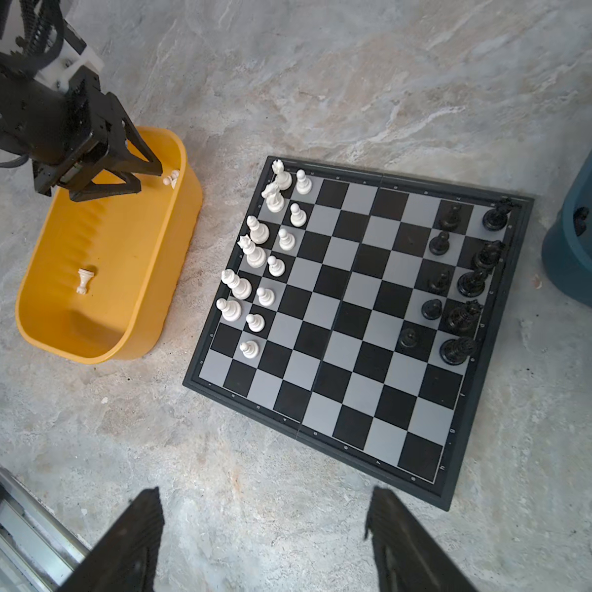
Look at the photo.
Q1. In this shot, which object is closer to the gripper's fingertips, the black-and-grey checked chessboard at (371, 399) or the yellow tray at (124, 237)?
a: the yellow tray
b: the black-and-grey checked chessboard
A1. b

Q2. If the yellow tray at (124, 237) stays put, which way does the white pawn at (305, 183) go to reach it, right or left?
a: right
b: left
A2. b

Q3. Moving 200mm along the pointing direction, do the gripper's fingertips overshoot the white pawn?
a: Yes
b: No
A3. b

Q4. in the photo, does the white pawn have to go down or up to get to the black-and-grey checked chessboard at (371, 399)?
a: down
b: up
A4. a

